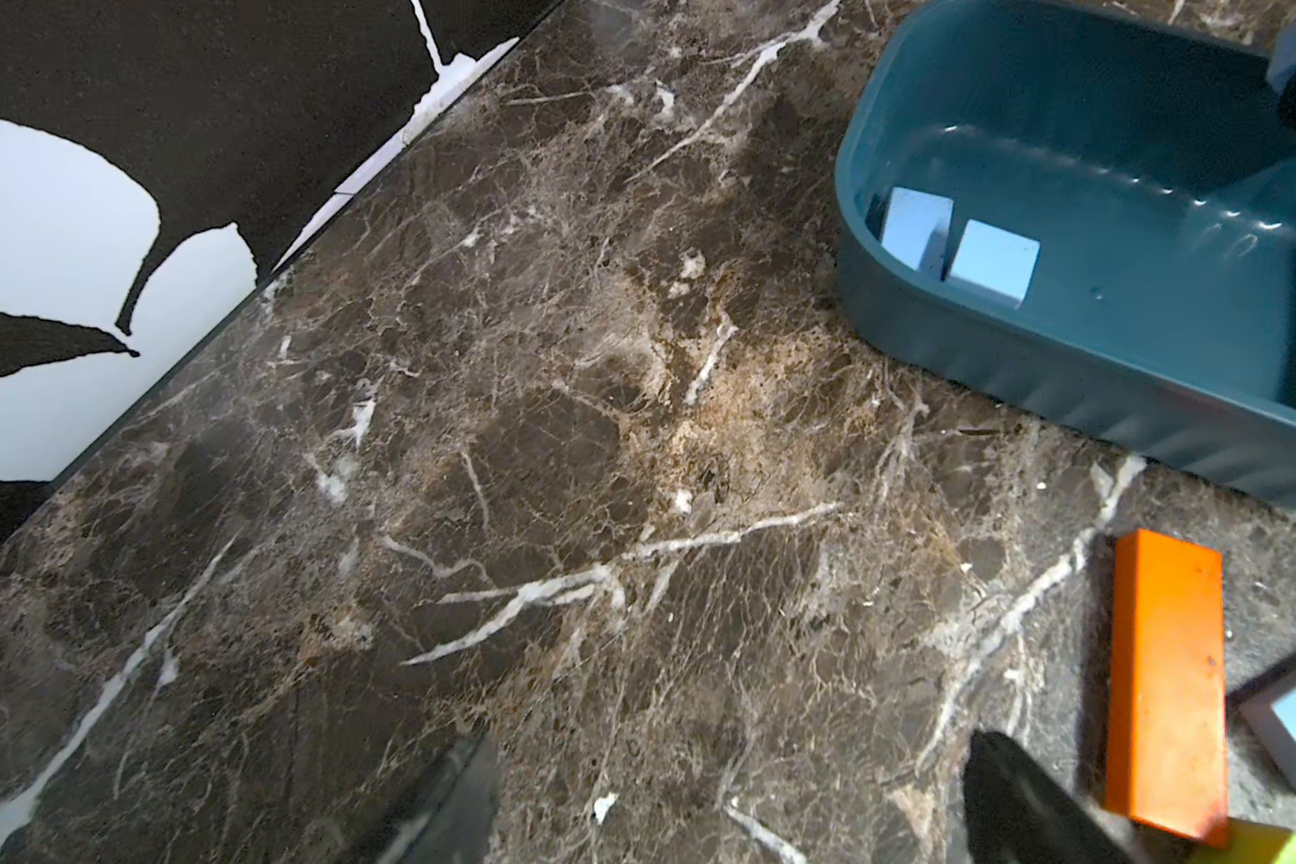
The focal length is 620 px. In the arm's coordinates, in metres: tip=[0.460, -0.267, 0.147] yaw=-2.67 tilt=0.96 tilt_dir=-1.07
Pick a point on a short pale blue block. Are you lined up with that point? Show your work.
Short pale blue block: at (914, 232)
Going straight down, the gripper lands at: (737, 758)
Error right in the picture ≈ 0.082 m
Error up in the picture ≈ 0.195 m
Picture right, in the arm's axes = (cos(yaw), sin(yaw)) = (cos(-2.67), sin(-2.67)) = (-0.891, -0.454)
Picture up, in the arm's axes = (-sin(yaw), cos(yaw)) = (0.454, -0.891)
Move = error right × picture right + error up × picture up = 0.082 × (-0.891, -0.454) + 0.195 × (0.454, -0.891) = (0.015, -0.211) m
New position = tip + move = (0.460, -0.267) + (0.015, -0.211) = (0.475, -0.478) m
Length of the move = √(0.015² + (-0.211)²) = 0.212 m
Lined up (within 0.02 m)? 0.212 ≥ 0.02, so no
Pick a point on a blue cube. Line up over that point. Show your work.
Blue cube: at (993, 258)
Going straight down, the gripper lands at: (737, 758)
Error right in the picture ≈ 0.107 m
Error up in the picture ≈ 0.169 m
Picture right, in the arm's axes = (cos(yaw), sin(yaw)) = (cos(-2.67), sin(-2.67)) = (-0.891, -0.454)
Picture up, in the arm's axes = (-sin(yaw), cos(yaw)) = (0.454, -0.891)
Move = error right × picture right + error up × picture up = 0.107 × (-0.891, -0.454) + 0.169 × (0.454, -0.891) = (-0.019, -0.199) m
New position = tip + move = (0.460, -0.267) + (-0.019, -0.199) = (0.441, -0.466) m
Length of the move = √((-0.019)² + (-0.199)²) = 0.200 m
Lined up already (within 0.02 m)? 0.200 ≥ 0.02, so no
